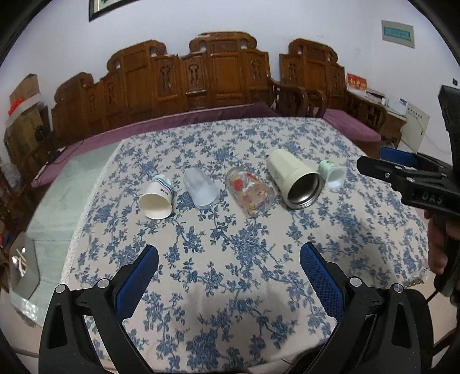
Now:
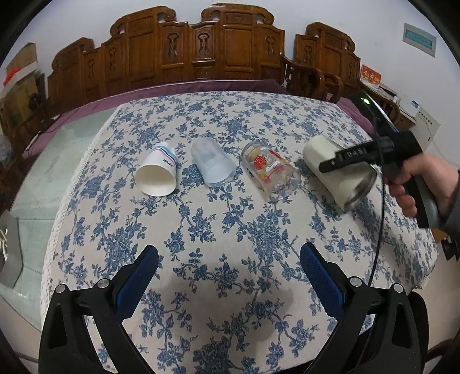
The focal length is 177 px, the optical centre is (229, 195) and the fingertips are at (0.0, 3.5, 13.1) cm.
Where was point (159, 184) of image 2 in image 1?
[159, 209]
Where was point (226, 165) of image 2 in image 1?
[212, 190]
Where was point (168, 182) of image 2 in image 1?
[166, 207]
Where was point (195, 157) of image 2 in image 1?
[187, 186]
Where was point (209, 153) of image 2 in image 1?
[197, 182]
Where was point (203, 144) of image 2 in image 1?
[192, 174]
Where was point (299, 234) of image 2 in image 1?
[277, 242]
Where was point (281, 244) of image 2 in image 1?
[259, 252]
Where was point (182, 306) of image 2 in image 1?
[177, 304]
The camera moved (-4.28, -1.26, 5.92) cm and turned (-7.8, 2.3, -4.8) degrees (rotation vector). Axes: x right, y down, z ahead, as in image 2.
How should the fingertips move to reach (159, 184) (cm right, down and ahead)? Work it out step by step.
Same point in image 1: (159, 209)
Lens distortion: small
With the camera's turn undone = (159, 209) rotated by (7.8, -2.3, 4.8) degrees = (151, 179)
Disparity in x = 151 − 159 = -8 px, too small to triangulate
Estimated depth ≈ 27.9 cm
Right of the camera ≈ -11.7 cm
Down from the camera ≈ -1.9 cm
Offset = (right, down, depth) − fingertips = (-11.7, -1.9, 27.9) − (0.0, 3.5, 13.1) = (-11.7, -5.4, 14.8) cm
Between the fingers? no
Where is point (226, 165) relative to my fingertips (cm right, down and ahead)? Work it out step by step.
Same point in image 1: (212, 190)
Lens distortion: small
With the camera's turn undone = (212, 190) rotated by (7.8, -2.3, 4.8) degrees = (206, 164)
Disparity in x = 206 − 226 = -20 px
Pixels from centre = 206 − 229 = -23 px
Depth = (focal length × move right − pixels from centre × move ahead) ÷ disparity = (177 × (-4.28) − (-23) × 5.92) ÷ (-20) = (-757.56 − (-136.16)) ÷ (-20) = -621.4 ÷ (-20) = 31.1 cm
Right of the camera = (x − centre x) × depth ÷ focal length = (226 − 229) × 31.1 ÷ 177 = -0.5 cm
Down from the camera = (y − centre y) × depth ÷ focal length = (165 − 195) × 31.1 ÷ 177 = -5.3 cm
Offset = (right, down, depth) − fingertips = (-0.5, -5.3, 31.1) − (0.0, 3.5, 13.1) = (-0.5, -8.8, 18.0) cm
Between the fingers? no
